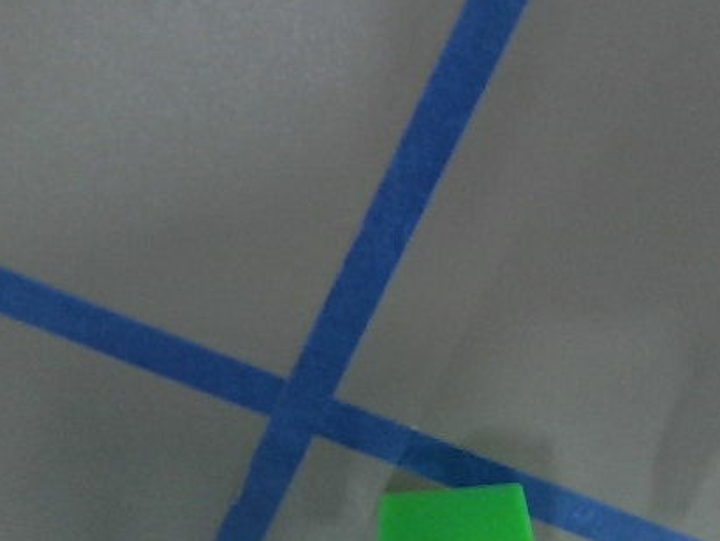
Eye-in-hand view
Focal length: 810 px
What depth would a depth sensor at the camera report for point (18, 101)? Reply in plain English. The depth of point (18, 101) is 15.5 cm.
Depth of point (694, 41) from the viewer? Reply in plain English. In camera coordinates, point (694, 41) has a depth of 14.4 cm.
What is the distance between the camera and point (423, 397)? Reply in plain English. Point (423, 397) sits 17.5 cm from the camera.
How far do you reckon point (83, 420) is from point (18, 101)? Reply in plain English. Measured in 3D, the distance from point (83, 420) to point (18, 101) is 6.9 cm.
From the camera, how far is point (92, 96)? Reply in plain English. Relative to the camera, point (92, 96) sits at a depth of 15.4 cm.
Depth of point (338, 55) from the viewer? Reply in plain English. The picture puts point (338, 55) at a depth of 14.8 cm.
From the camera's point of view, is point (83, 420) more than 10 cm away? Yep.
